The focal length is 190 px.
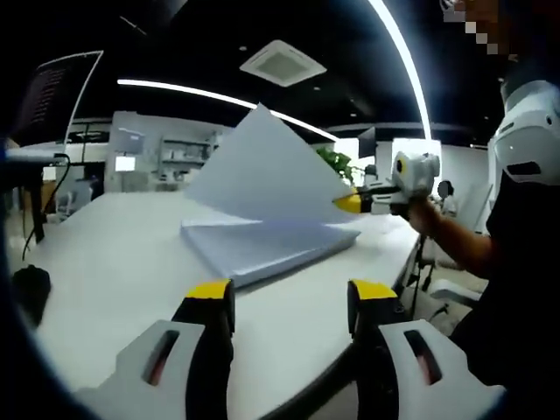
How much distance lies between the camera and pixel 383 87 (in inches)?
105.89

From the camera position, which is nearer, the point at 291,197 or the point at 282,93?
the point at 291,197

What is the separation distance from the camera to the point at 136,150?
2.119 m

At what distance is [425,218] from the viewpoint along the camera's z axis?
26.0 cm

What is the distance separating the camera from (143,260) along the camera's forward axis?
7.20 inches

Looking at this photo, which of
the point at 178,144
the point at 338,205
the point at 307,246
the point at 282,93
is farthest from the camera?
the point at 178,144

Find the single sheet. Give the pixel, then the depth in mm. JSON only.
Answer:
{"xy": [262, 170], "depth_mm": 281}

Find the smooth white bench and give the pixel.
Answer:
(105, 262)

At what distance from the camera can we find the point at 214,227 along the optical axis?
323mm

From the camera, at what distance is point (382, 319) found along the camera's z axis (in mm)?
64

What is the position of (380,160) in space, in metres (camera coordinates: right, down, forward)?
(2.919, -1.409, 5.266)

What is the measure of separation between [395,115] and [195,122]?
5600mm

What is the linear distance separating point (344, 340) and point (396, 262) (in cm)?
20.1

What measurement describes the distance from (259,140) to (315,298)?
0.221 meters

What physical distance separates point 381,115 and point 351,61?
2.494m

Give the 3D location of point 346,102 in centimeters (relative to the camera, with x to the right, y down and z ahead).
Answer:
(137.1, -239.3, 371.9)

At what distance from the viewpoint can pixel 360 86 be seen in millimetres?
2858

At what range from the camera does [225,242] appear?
0.254m

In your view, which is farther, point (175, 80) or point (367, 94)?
point (367, 94)
